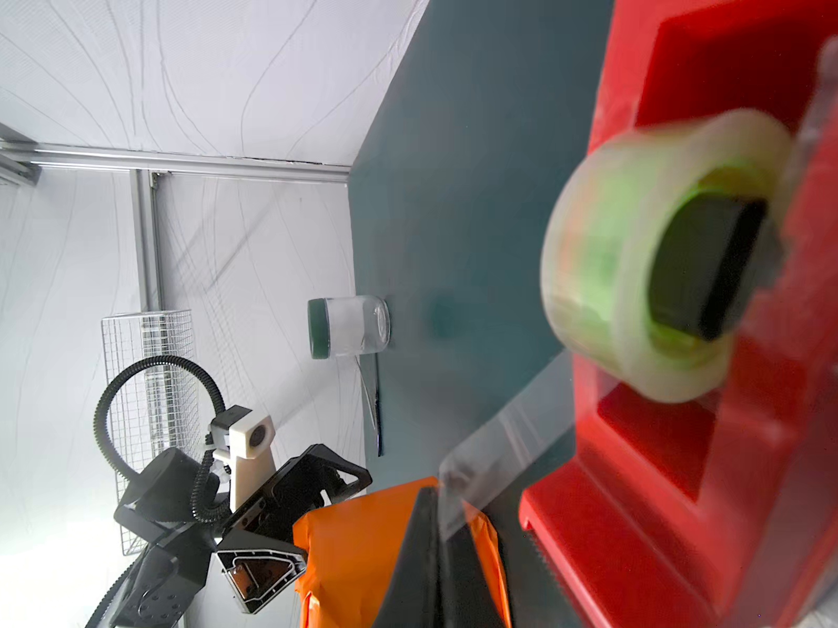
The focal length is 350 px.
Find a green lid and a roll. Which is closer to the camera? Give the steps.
Green lid: pixel (316, 305), depth ≈ 50.3 cm
Roll: pixel (636, 180), depth ≈ 5.9 cm
Comparison: 5.9 < 50.3
Closer to the camera: roll
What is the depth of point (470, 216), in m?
0.280
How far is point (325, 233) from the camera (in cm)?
82.5
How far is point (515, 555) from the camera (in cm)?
24.1
